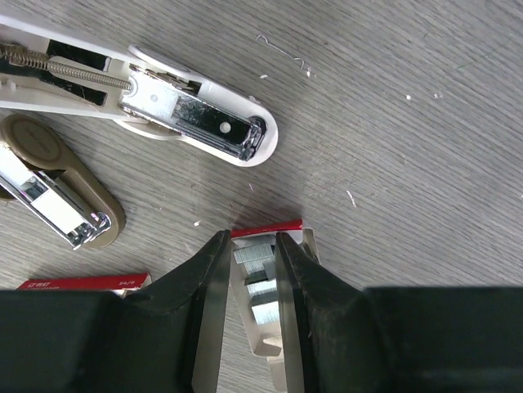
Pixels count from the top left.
the stapler at column 42, row 175 separation from fingertips (meters): 0.09
